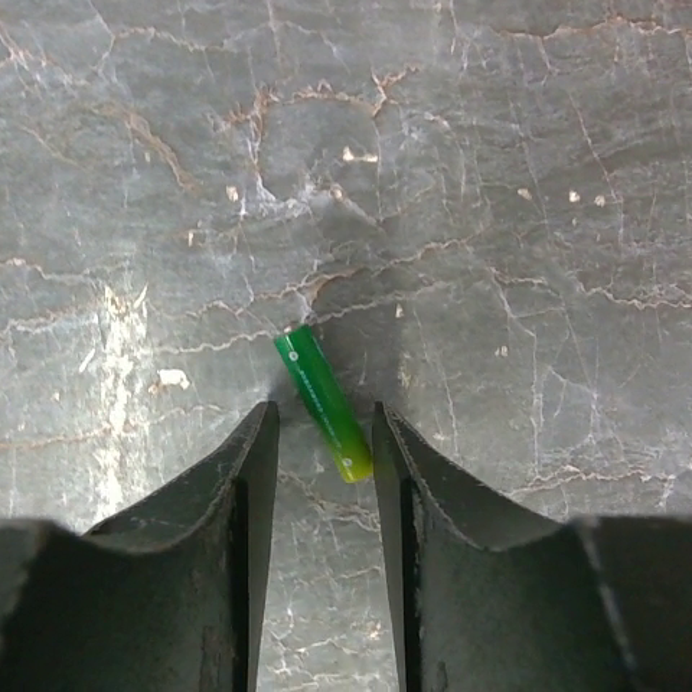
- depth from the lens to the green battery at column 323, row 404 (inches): 5.8
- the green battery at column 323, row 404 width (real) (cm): 1.0
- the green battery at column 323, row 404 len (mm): 45
